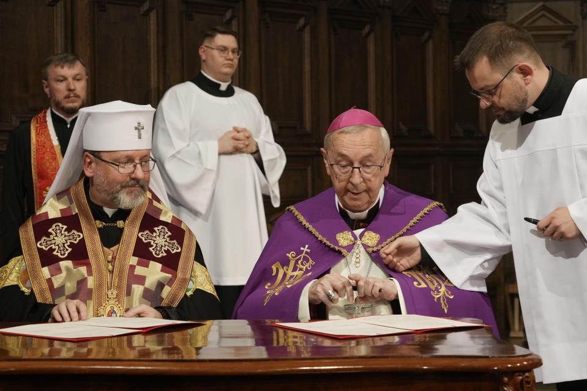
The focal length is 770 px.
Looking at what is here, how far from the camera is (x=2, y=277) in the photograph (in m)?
3.40

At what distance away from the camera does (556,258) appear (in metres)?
3.34

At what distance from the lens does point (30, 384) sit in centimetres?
210

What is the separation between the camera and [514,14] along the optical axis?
9203 mm

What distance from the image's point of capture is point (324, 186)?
26.1 feet

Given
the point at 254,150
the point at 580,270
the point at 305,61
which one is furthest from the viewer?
the point at 305,61

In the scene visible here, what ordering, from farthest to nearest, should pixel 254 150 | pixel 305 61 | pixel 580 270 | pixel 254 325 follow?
pixel 305 61
pixel 254 150
pixel 580 270
pixel 254 325

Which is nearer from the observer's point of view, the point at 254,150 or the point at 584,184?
the point at 584,184

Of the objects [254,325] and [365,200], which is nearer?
[254,325]

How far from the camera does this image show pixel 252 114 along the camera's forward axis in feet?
20.6

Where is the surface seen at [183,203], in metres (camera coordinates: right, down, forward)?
(-0.84, 0.06, 5.89)

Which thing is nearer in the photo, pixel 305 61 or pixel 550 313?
pixel 550 313

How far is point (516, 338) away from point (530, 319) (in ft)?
12.8

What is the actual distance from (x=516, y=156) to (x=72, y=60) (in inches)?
132

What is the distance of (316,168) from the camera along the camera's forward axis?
7918 mm

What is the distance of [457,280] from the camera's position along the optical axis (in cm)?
340

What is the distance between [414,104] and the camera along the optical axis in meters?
8.95

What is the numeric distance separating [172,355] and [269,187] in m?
4.12

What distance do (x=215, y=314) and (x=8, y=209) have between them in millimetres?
2525

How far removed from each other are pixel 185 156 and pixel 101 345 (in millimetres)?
3616

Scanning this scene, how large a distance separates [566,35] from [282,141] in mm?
3799

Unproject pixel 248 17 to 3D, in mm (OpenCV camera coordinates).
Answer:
(-432, -1727, 7473)

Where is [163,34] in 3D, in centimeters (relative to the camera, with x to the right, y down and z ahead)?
(-117, -146, 698)
